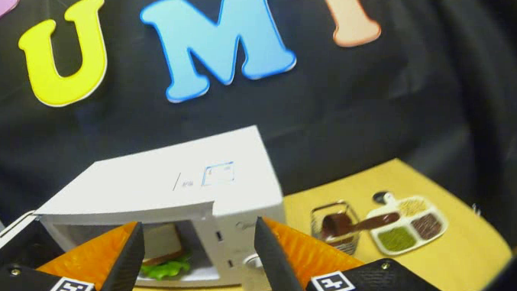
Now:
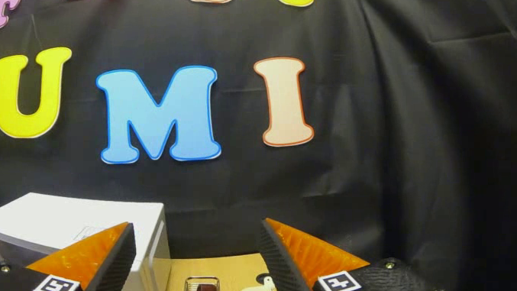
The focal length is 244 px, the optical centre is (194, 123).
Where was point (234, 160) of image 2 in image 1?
[310, 68]
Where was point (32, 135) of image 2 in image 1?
[82, 95]
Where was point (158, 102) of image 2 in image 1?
[215, 21]
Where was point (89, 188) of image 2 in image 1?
[161, 136]
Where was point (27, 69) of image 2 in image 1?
[57, 31]
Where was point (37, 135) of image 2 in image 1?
[87, 93]
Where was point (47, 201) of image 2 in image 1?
[117, 164]
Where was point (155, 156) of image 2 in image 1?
[227, 79]
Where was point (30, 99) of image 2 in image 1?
[69, 59]
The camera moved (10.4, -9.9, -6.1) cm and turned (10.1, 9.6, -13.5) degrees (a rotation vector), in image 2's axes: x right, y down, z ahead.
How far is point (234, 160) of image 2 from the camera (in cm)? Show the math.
In image 1: (310, 68)
Lens distortion: too large to triangulate
Estimated depth ≈ 64.3 cm
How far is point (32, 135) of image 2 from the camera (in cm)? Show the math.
In image 1: (82, 95)
Lens distortion: too large to triangulate
Estimated depth ≈ 60.3 cm
